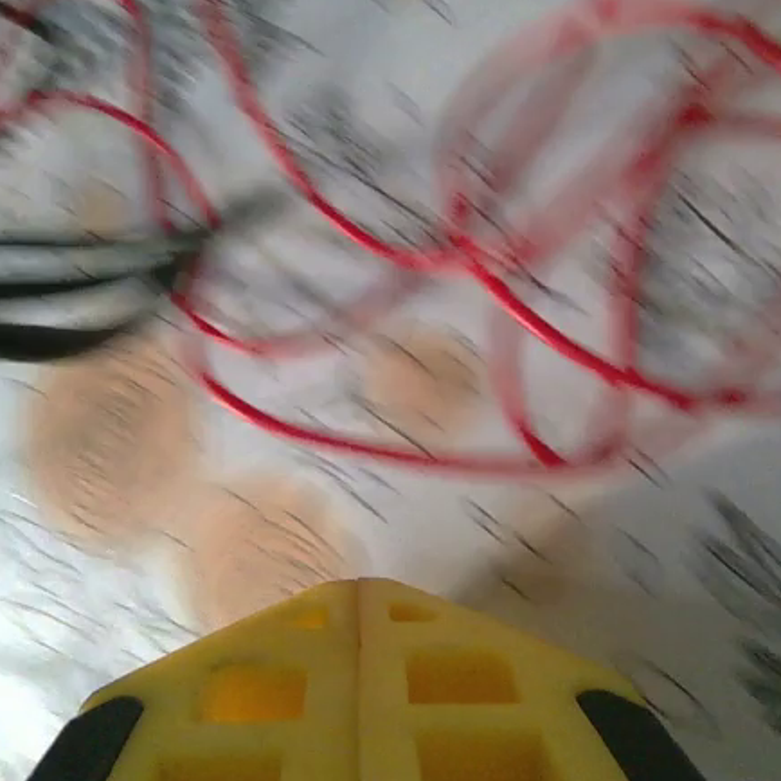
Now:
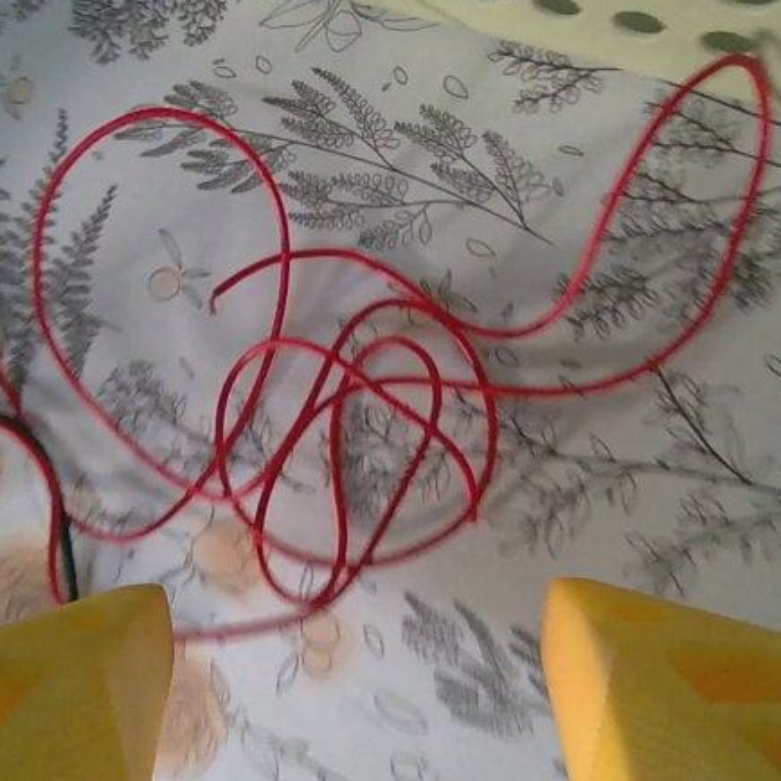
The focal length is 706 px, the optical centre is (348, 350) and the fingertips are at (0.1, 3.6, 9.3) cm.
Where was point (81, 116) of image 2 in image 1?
out of view
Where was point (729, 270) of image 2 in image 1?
out of view
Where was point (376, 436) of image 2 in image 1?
[714, 236]
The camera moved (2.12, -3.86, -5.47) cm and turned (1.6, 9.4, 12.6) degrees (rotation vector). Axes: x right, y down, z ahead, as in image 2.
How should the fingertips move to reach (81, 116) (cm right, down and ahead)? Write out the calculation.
Same point in image 1: out of view, so can't triangulate
Depth ≈ 18.3 cm
Right of the camera = (x − centre x) × depth / focal length = (81 − 348) × 18.3 / 706 = -6.9 cm
Down from the camera = (y − centre y) × depth / focal length = (116 − 350) × 18.3 / 706 = -6.1 cm
Offset = (right, down, depth) − fingertips = (-6.9, -6.1, 18.3) − (0.1, 3.6, 9.3) = (-7.0, -9.7, 9.0) cm
Between the fingers? no
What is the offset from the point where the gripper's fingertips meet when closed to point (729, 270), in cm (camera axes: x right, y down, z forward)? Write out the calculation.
Same point in image 1: out of view, so can't triangulate
Depth ≈ 13.0 cm
Right of the camera = (x − centre x) × depth / focal length = (729 − 348) × 13.0 / 706 = 7.0 cm
Down from the camera = (y − centre y) × depth / focal length = (270 − 350) × 13.0 / 706 = -1.5 cm
Offset = (right, down, depth) − fingertips = (7.0, -1.5, 13.0) − (0.1, 3.6, 9.3) = (6.9, -5.1, 3.7) cm
Between the fingers? no
